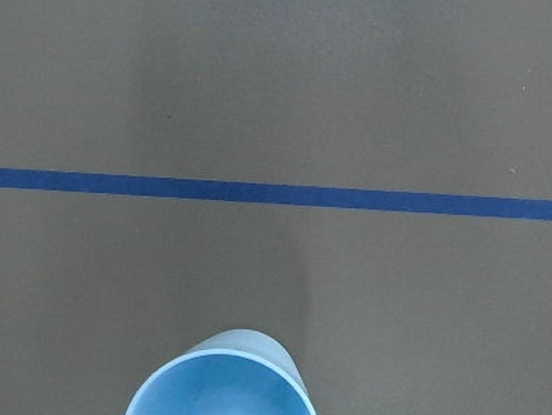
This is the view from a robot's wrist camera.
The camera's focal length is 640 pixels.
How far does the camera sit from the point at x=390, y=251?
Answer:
Roughly 12.8 inches.
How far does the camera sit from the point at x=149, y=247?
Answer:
Roughly 13.0 inches.
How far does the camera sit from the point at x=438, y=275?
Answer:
Roughly 12.8 inches.
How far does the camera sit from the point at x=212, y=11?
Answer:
Roughly 12.8 inches.
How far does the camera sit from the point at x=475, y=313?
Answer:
Roughly 12.8 inches.
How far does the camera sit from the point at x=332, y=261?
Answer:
Roughly 12.9 inches.
